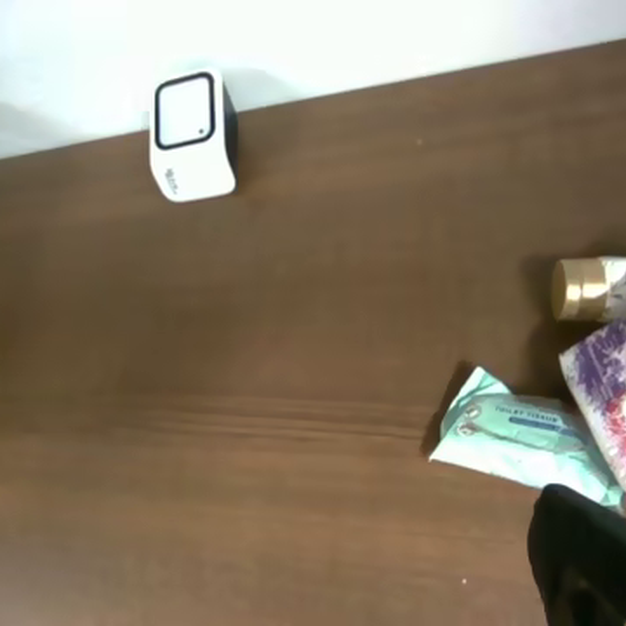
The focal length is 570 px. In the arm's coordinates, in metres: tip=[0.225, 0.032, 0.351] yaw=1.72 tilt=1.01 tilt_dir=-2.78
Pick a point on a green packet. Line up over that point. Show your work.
Green packet: at (510, 435)
Spot straight below the gripper: (405, 623)
Error right in the picture ≈ 0.089 m
Error up in the picture ≈ 0.111 m
Picture right, in the arm's axes = (cos(yaw), sin(yaw)) = (cos(1.72), sin(1.72)) = (-0.149, 0.989)
Picture up, in the arm's axes = (-sin(yaw), cos(yaw)) = (-0.989, -0.149)
Move = error right × picture right + error up × picture up = 0.089 × (-0.149, 0.989) + 0.111 × (-0.989, -0.149) = (-0.123, 0.071) m
New position = tip + move = (0.225, 0.032) + (-0.123, 0.071) = (0.102, 0.103) m
Distance to move = √((-0.123)² + 0.071²) = 0.142 m
Already lined up (within 0.02 m)? 0.142 ≥ 0.02, so no
